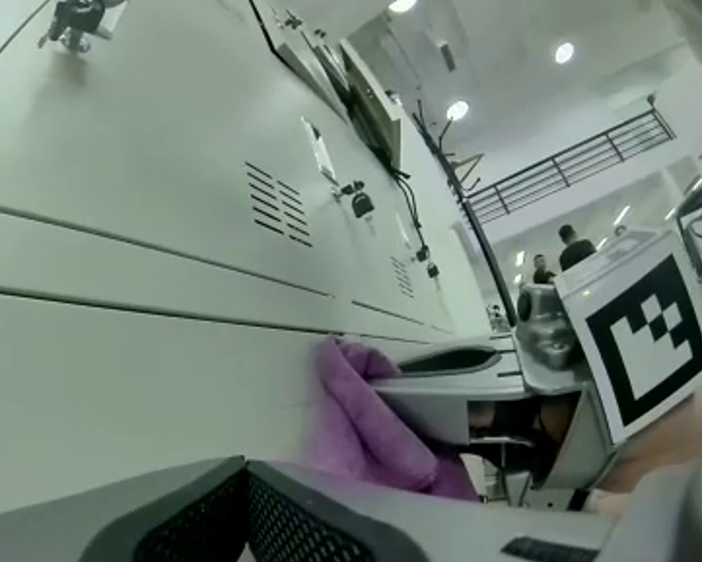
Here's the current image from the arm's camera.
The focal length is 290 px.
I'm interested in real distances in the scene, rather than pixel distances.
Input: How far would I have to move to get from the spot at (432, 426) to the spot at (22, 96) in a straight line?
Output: 26.6 cm
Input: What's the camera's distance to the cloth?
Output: 16.2 cm
